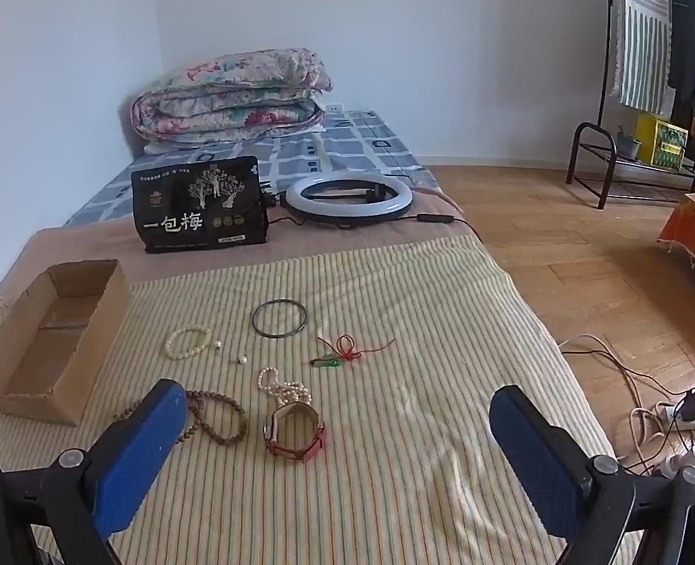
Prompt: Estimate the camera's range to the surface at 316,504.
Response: 0.269 m.

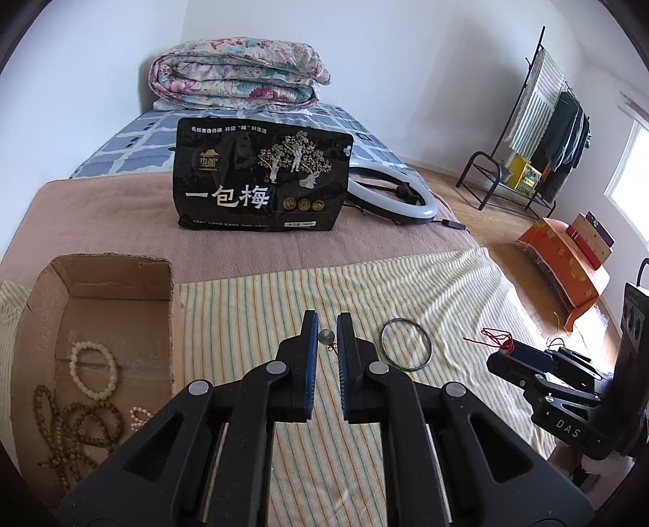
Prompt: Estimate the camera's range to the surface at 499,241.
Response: 1.323 m.

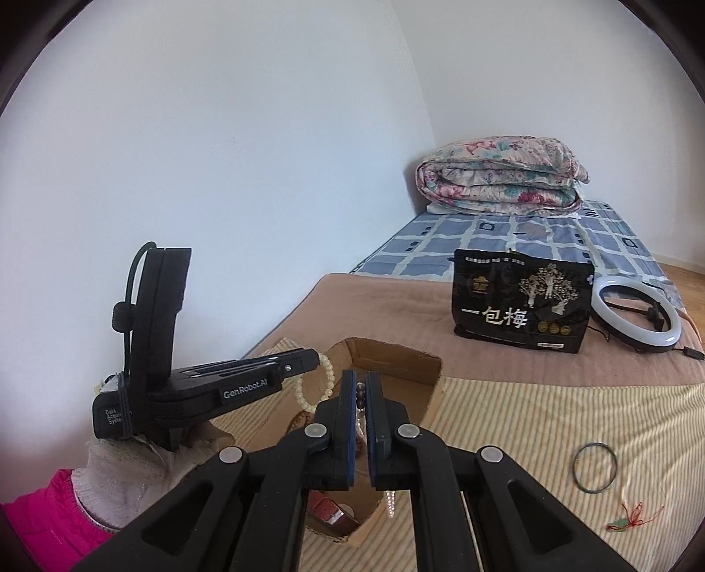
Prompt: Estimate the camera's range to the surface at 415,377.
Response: 0.379 m.

